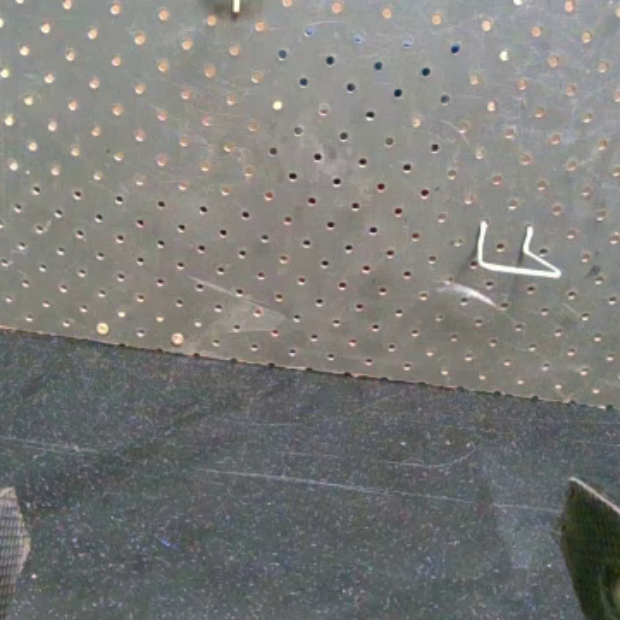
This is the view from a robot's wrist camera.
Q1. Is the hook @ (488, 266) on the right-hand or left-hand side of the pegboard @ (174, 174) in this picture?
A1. right

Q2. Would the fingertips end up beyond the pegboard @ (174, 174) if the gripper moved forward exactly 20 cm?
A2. no

